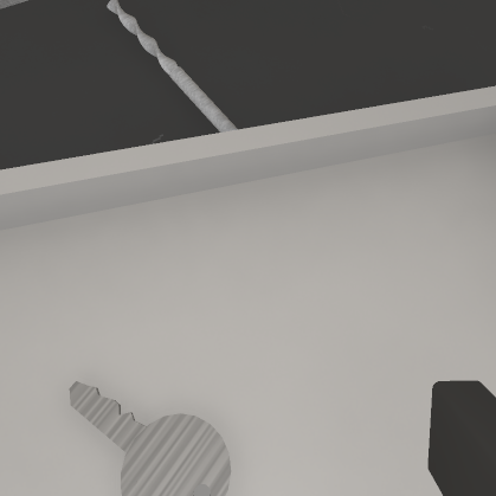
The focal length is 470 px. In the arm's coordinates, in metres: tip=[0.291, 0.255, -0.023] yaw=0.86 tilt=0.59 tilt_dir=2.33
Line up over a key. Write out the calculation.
Key: at (159, 448)
Spot straight below the gripper: (196, 433)
Error right in the image: about -0.009 m
Error up in the image: about -0.002 m
Image right, in the arm's axes = (cos(yaw), sin(yaw)) = (cos(0.86), sin(0.86)) = (0.652, 0.758)
Image up, in the arm's axes = (-sin(yaw), cos(yaw)) = (-0.758, 0.652)
Move = error right * image right + error up * image up = -0.009 * (0.652, 0.758) + (-0.002) * (-0.758, 0.652) = (-0.004, -0.008) m
New position = tip + move = (0.291, 0.255) + (-0.004, -0.008) = (0.287, 0.247) m
Length of the move = sqrt((-0.004)^2 + (-0.008)^2) = 0.009 m
Already lined up (within 0.02 m)? 0.009 < 0.02, so yes
